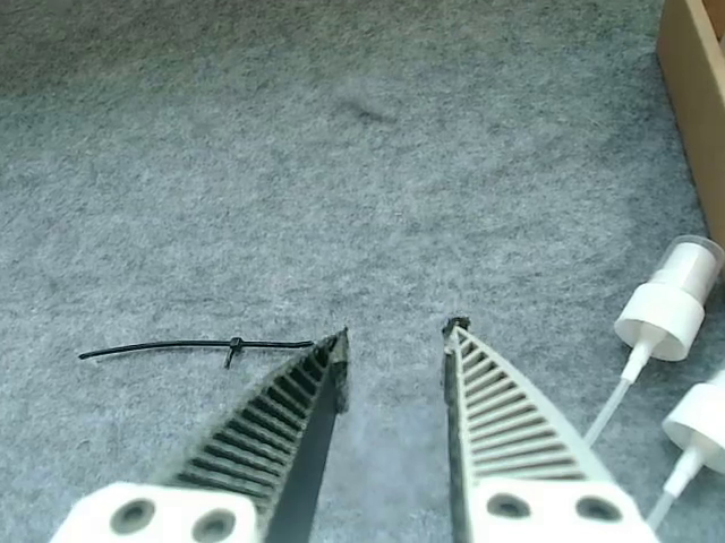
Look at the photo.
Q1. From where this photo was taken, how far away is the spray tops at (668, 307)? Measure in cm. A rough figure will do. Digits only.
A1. 17

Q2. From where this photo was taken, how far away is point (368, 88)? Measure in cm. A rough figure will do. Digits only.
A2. 27

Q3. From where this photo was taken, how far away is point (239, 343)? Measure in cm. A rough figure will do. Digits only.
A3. 22

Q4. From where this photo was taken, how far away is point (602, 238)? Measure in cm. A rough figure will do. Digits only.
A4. 20

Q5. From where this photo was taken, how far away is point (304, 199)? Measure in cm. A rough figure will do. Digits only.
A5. 25

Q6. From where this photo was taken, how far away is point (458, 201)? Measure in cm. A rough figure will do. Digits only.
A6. 23

